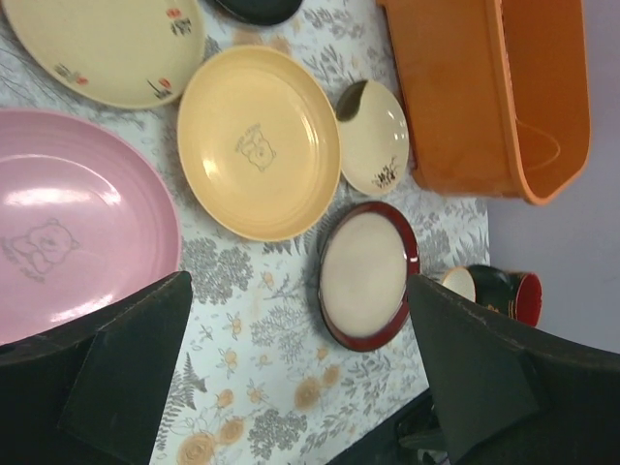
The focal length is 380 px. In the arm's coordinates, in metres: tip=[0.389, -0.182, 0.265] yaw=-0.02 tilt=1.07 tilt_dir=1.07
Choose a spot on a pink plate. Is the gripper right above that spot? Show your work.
Pink plate: at (89, 223)
Where the gripper would land: (126, 257)
Offset right in the picture ≈ -0.030 m
Offset up in the picture ≈ 0.029 m
Picture right, in the arm's axes = (cos(yaw), sin(yaw)) = (cos(-0.02), sin(-0.02)) = (1.000, -0.020)
Picture up, in the arm's axes = (-sin(yaw), cos(yaw)) = (0.020, 1.000)
Move = offset right × picture right + offset up × picture up = -0.030 × (1.000, -0.020) + 0.029 × (0.020, 1.000) = (-0.029, 0.030) m
Goal = tip + move = (0.389, -0.182) + (-0.029, 0.030) = (0.360, -0.152) m
Distance to move = √((-0.029)² + 0.030²) = 0.042 m
Lined up (within 0.02 m)? 0.042 ≥ 0.02, so no
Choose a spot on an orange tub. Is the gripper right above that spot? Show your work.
Orange tub: at (491, 70)
Where the gripper would land: (126, 257)
Offset right in the picture ≈ 0.337 m
Offset up in the picture ≈ 0.210 m
Picture right, in the arm's axes = (cos(yaw), sin(yaw)) = (cos(-0.02), sin(-0.02)) = (1.000, -0.020)
Picture up, in the arm's axes = (-sin(yaw), cos(yaw)) = (0.020, 1.000)
Move = offset right × picture right + offset up × picture up = 0.337 × (1.000, -0.020) + 0.210 × (0.020, 1.000) = (0.341, 0.203) m
Goal = tip + move = (0.389, -0.182) + (0.341, 0.203) = (0.730, 0.021) m
Distance to move = √(0.341² + 0.203²) = 0.397 m
Lined up (within 0.02 m)? 0.397 ≥ 0.02, so no
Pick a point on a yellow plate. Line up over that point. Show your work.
Yellow plate: at (126, 53)
Where the gripper would land: (126, 257)
Offset right in the picture ≈ -0.006 m
Offset up in the picture ≈ 0.178 m
Picture right, in the arm's axes = (cos(yaw), sin(yaw)) = (cos(-0.02), sin(-0.02)) = (1.000, -0.020)
Picture up, in the arm's axes = (-sin(yaw), cos(yaw)) = (0.020, 1.000)
Move = offset right × picture right + offset up × picture up = -0.006 × (1.000, -0.020) + 0.178 × (0.020, 1.000) = (-0.002, 0.178) m
Goal = tip + move = (0.389, -0.182) + (-0.002, 0.178) = (0.387, -0.004) m
Distance to move = √((-0.002)² + 0.178²) = 0.178 m
Lined up to begin with (within 0.02 m)? 0.178 ≥ 0.02, so no
